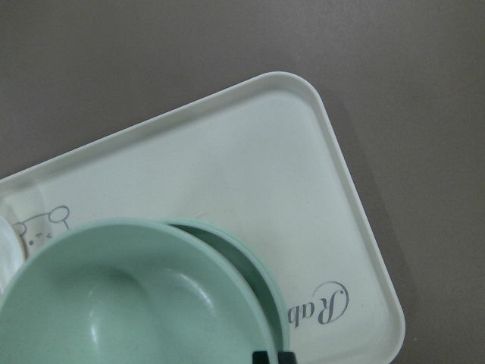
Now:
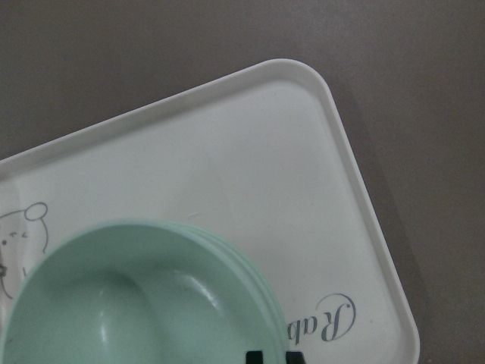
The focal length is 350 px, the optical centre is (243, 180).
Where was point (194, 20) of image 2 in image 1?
[196, 36]
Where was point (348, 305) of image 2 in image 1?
[341, 292]
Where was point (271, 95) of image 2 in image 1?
[269, 104]
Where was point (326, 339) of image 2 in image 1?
[322, 322]
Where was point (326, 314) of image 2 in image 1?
[322, 300]
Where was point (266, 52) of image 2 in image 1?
[263, 64]
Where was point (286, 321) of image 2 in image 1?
[286, 307]
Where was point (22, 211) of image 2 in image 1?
[46, 214]
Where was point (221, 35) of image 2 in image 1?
[222, 49]
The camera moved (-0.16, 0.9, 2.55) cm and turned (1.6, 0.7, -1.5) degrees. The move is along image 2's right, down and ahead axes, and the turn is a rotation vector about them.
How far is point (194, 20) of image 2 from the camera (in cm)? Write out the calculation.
Match in image 1: (196, 36)
Lens distortion: small
Without the rotation = (196, 36) rotated by (-1.6, -0.7, 1.5) degrees = (196, 46)
Disparity in y = 46 - 20 = 26 px
Pixels from centre = 46 - 180 = -134 px
Depth = (focal length · move down - pixels from centre · move ahead) / disparity = (350 · 0.9 - (-134) · 2.55) / 26 = (315 - (-341.7)) / 26 = 656.7 / 26 = 25.3 cm
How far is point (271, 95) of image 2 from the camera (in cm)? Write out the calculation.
Match in image 1: (269, 104)
Lens distortion: small
Without the rotation = (269, 104) rotated by (-1.6, -0.7, 1.5) degrees = (266, 115)
Disparity in y = 115 - 95 = 20 px
Pixels from centre = 115 - 180 = -65 px
Depth = (focal length · move down - pixels from centre · move ahead) / disparity = (350 · 0.9 - (-65) · 2.55) / 20 = (315 - (-165.75)) / 20 = 480.75 / 20 = 24.0 cm
